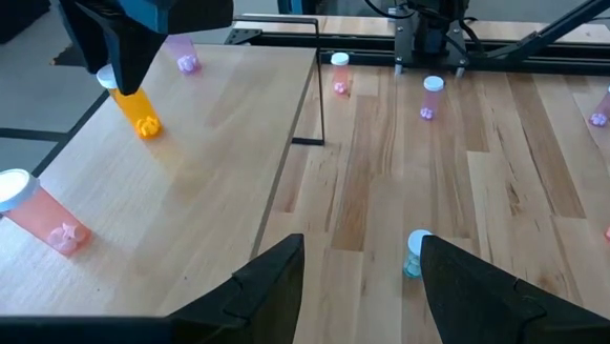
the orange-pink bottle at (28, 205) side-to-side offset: left by 7.6 inches
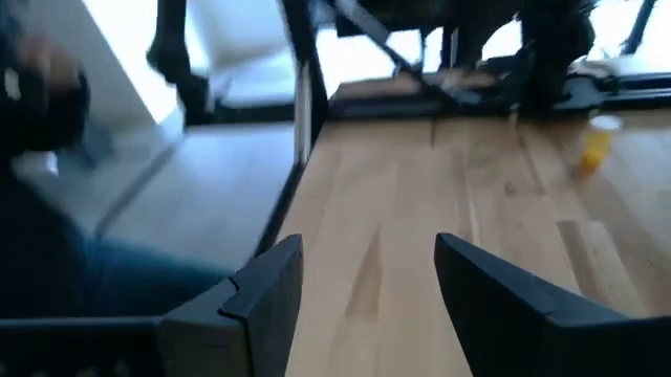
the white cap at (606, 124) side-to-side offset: right by 11.5 inches
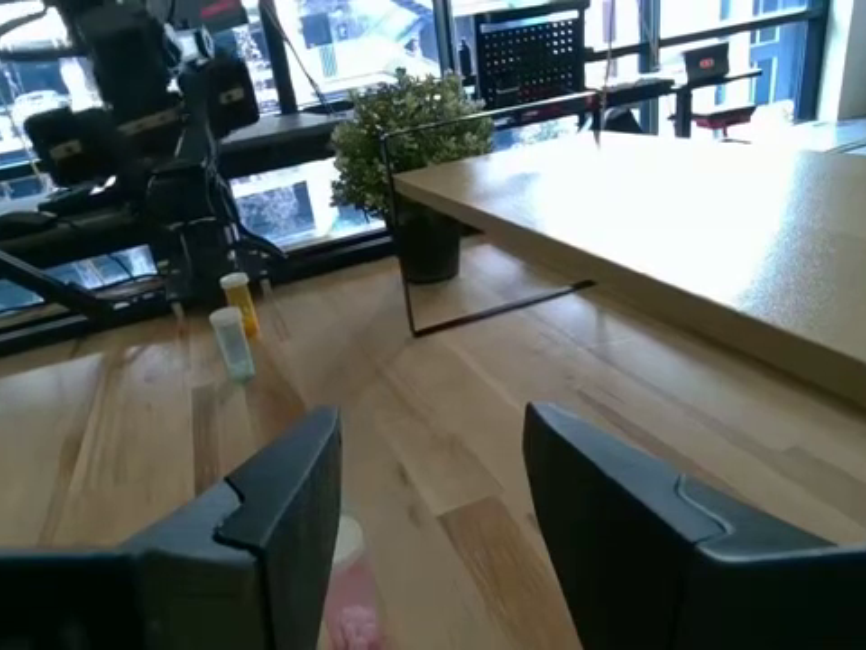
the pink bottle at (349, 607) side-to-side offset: left by 1.1 inches
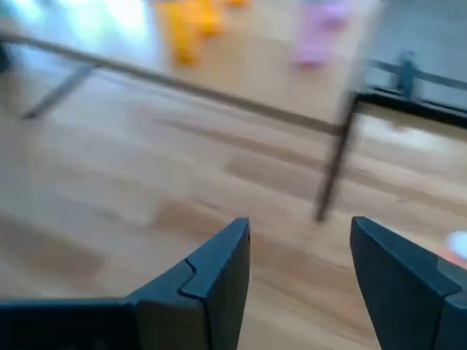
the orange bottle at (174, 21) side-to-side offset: left by 3.4 inches
